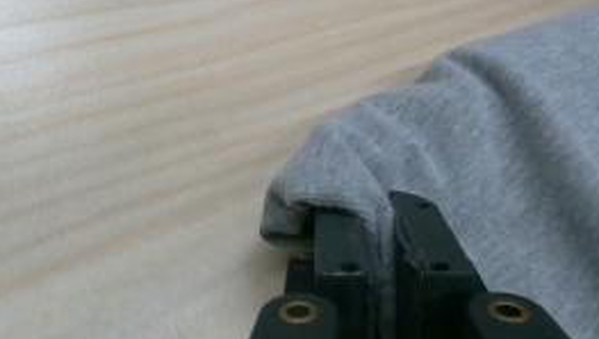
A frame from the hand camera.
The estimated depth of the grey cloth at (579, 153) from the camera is 0.115 m.
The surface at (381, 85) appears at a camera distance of 0.167 m.
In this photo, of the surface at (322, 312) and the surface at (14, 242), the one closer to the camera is the surface at (322, 312).
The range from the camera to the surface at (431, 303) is 0.073 m.
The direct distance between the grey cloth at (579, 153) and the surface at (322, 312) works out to 0.083 m.
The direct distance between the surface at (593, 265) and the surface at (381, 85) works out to 0.088 m.
